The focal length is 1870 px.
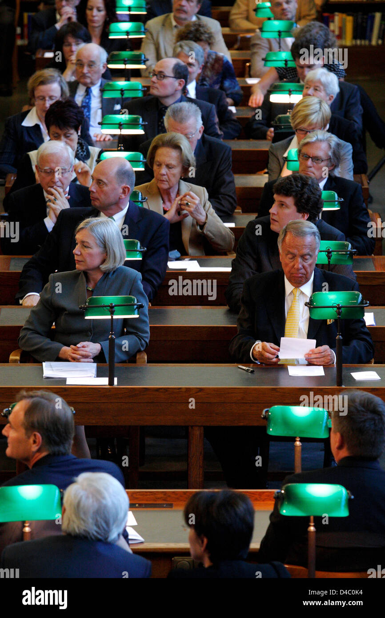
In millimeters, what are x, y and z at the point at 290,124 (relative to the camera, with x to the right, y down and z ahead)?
(629, -1188, 12062)

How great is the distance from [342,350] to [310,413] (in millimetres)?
1861

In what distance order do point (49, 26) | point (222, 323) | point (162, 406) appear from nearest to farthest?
point (162, 406), point (222, 323), point (49, 26)

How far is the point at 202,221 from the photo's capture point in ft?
32.5

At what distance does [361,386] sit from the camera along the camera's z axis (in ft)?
22.6

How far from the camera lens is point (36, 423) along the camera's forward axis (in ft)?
17.6

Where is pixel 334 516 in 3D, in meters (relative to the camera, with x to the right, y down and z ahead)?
(0.37, 0.54, 4.87)

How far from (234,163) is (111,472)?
854 cm

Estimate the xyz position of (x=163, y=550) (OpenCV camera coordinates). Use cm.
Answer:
(-8, 67, 515)

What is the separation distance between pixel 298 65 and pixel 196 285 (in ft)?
12.9

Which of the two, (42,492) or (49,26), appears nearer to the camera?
(42,492)

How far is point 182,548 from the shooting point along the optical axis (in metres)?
5.14

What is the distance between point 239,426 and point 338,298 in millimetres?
1308

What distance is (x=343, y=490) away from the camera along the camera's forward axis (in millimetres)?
4559

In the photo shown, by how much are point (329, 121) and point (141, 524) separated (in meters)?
6.35

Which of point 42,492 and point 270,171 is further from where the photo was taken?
point 270,171

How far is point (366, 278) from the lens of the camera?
934cm

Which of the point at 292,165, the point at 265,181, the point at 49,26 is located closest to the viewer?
the point at 292,165

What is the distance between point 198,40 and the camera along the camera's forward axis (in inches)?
554

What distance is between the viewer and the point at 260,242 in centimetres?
865

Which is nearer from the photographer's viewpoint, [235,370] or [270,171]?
[235,370]

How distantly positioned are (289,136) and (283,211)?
4.47 m

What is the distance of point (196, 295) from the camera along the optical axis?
9.51 m
